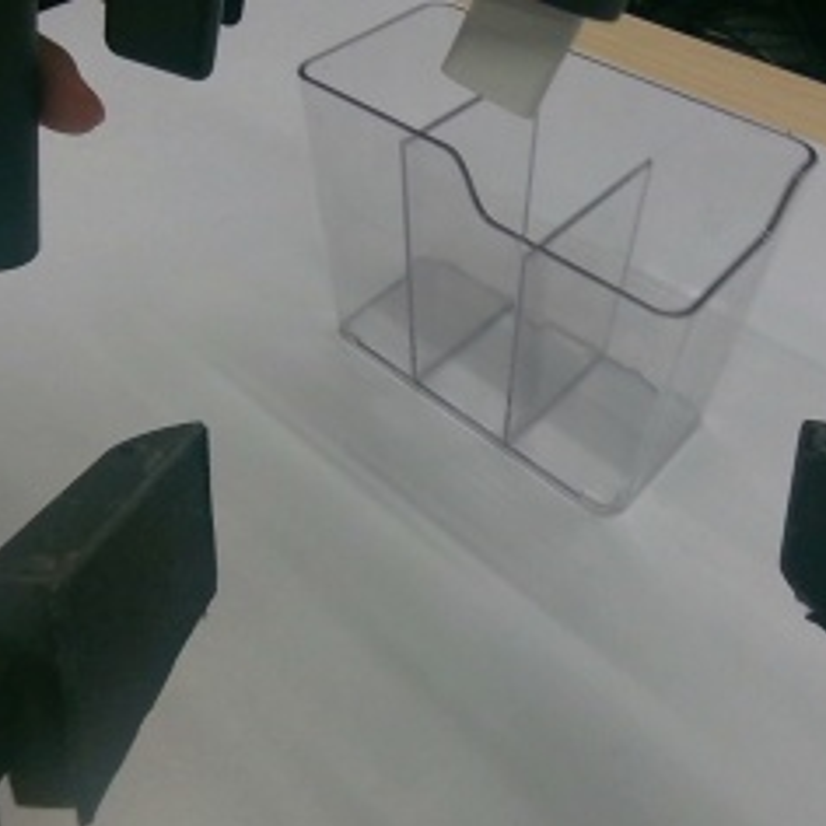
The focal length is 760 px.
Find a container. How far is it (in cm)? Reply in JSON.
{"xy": [614, 194], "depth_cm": 22.1}
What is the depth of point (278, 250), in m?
0.321
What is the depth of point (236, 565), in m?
0.229
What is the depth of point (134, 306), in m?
0.301
